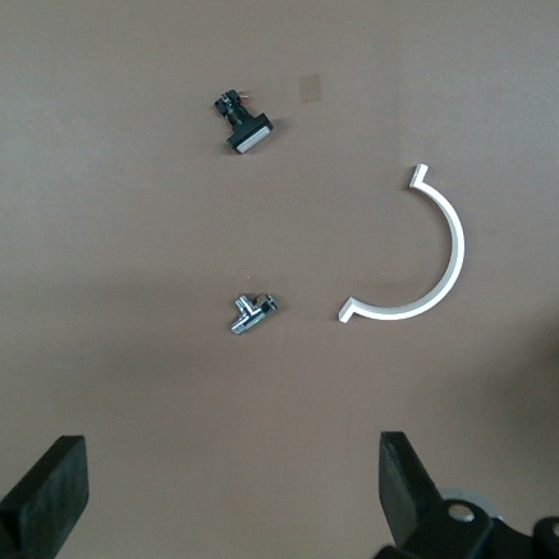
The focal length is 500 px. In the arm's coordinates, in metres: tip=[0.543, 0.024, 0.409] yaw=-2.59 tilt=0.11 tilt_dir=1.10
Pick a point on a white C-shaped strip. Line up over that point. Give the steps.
White C-shaped strip: pixel (424, 303)
Where the gripper would land: (293, 258)
Offset right in the picture ~ 0.144 m
Offset up in the picture ~ -0.050 m
Picture right, in the arm's axes = (cos(yaw), sin(yaw)) = (cos(-2.59), sin(-2.59)) = (-0.852, -0.524)
Picture up, in the arm's axes = (-sin(yaw), cos(yaw)) = (0.524, -0.852)
Move = offset right * picture right + offset up * picture up = 0.144 * (-0.852, -0.524) + (-0.050) * (0.524, -0.852) = (-0.149, -0.033) m
Goal = tip + move = (0.543, 0.024) + (-0.149, -0.033) = (0.394, -0.009) m
Distance to move = sqrt((-0.149)**2 + (-0.033)**2) = 0.153 m
Lined up before the move (within 0.02 m)? 0.153 >= 0.02, so no
